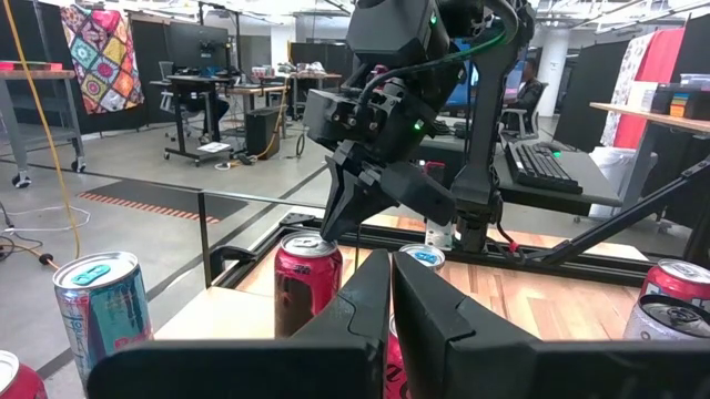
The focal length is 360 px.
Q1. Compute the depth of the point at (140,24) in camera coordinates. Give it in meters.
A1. Its depth is about 5.163 m.

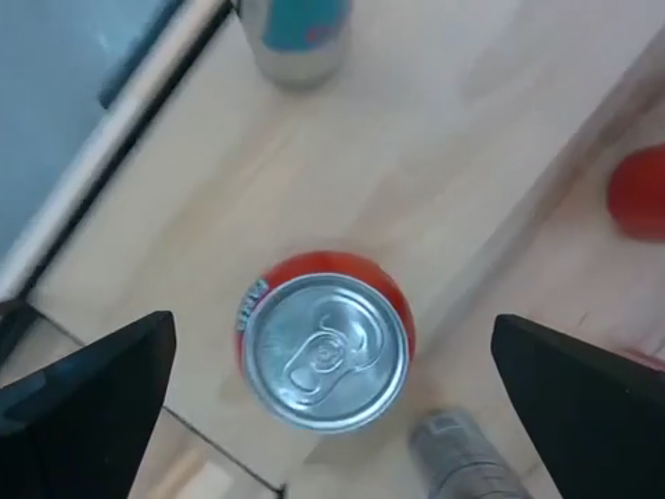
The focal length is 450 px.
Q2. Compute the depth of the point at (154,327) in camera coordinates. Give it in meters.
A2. Its depth is about 0.090 m.

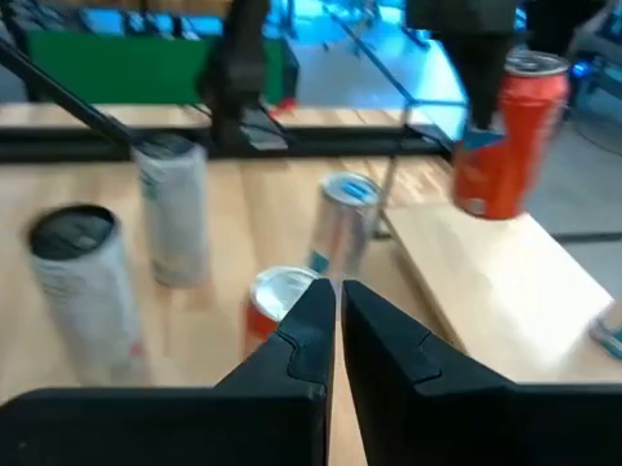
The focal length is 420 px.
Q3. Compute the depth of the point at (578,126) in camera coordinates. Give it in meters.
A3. Its depth is about 3.254 m.

